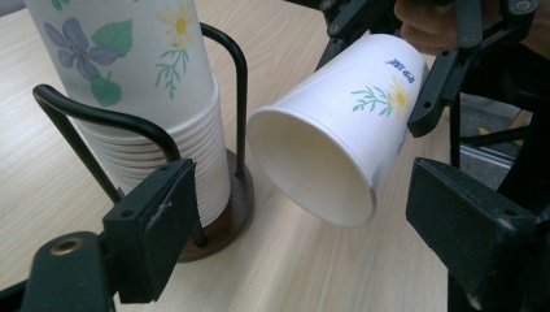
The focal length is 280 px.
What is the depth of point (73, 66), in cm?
10.3
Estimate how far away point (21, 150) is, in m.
0.25
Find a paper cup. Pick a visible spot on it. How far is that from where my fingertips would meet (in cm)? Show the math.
Where the fingertips would meet: pixel (299, 174), depth ≈ 11.4 cm
Paper cup: pixel (327, 135), depth ≈ 9.8 cm
Forward = object depth - fingertip depth = 9.8 - 11.4 = -1.6 cm
Right of the fingertips ≈ 0.9 cm
Down from the fingertips ≈ -1.4 cm
Total distance = sqrt(forward^2 + right^2 + down^2) = sqrt((-1.6)^2 + 0.9^2 + (-1.4)^2) = 2.3 cm
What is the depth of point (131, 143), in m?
0.13
